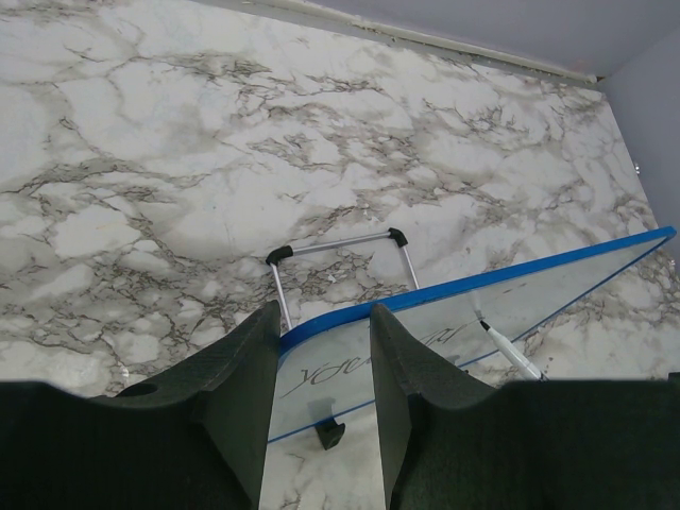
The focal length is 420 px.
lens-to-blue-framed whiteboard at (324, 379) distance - 21 cm
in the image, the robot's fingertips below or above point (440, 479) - above
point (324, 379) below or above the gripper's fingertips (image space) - below
